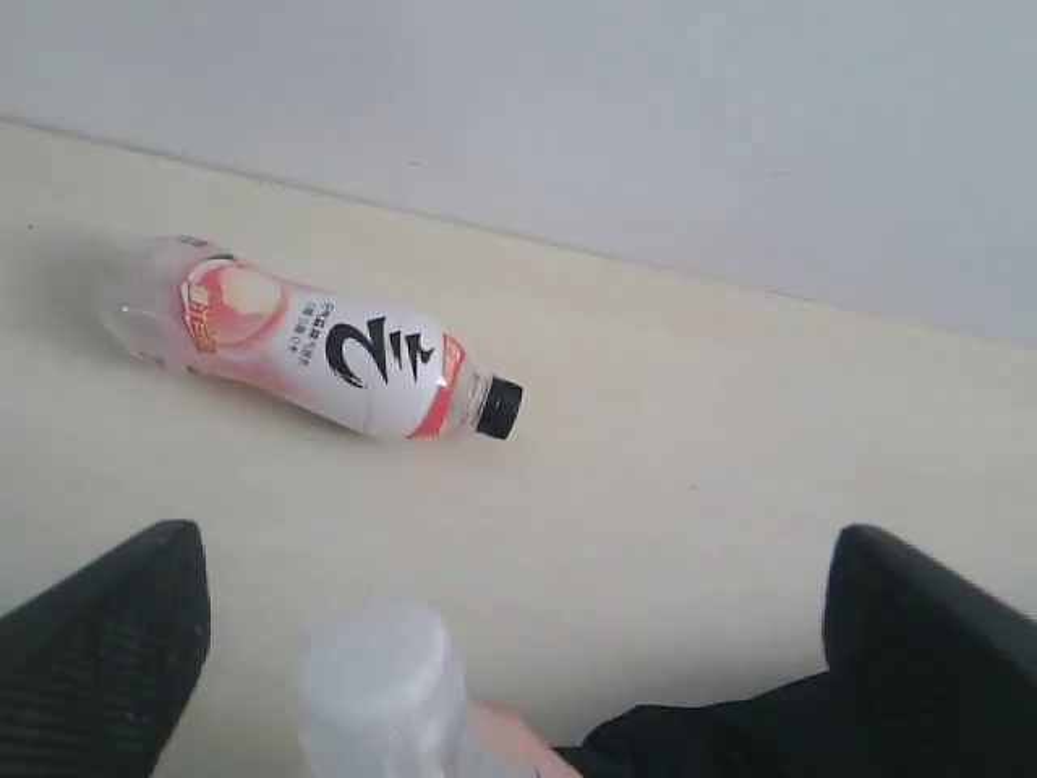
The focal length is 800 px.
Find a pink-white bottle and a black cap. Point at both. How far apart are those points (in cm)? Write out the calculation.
Pink-white bottle: pixel (188, 307), depth ≈ 38.0 cm
Black cap: pixel (503, 404), depth ≈ 40.5 cm
Difference across the image ≈ 15.6 cm
Depth difference = 40.5 - 38.0 = 2.5 cm
Total distance = √(difference across the image² + depth difference²) = √(15.6² + 2.5²) = 15.8 cm
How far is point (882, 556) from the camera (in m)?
0.106
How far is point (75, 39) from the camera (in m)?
0.416
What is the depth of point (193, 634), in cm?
11.5
